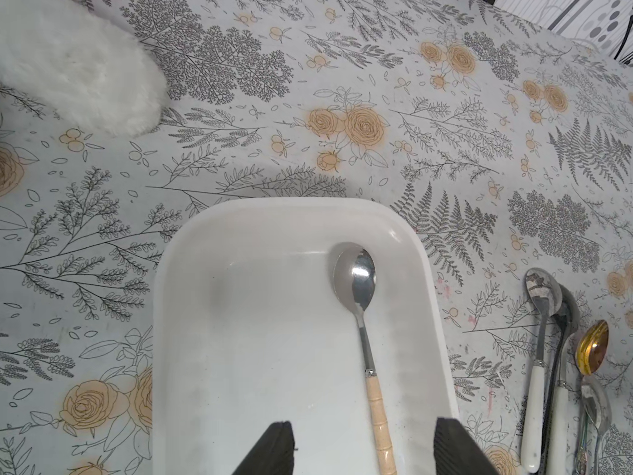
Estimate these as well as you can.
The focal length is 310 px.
Input: Is the target, the silver spoon at [595, 398], left or right of where the fingers are? Tell me briefly.
Output: Confirmed: right.
Input: What distance along the pointing axis separates the jaws from the silver spoon at [595, 398] (millimeters)? No need to be exact. Tell me briefly.
Output: Still 145 millimetres.
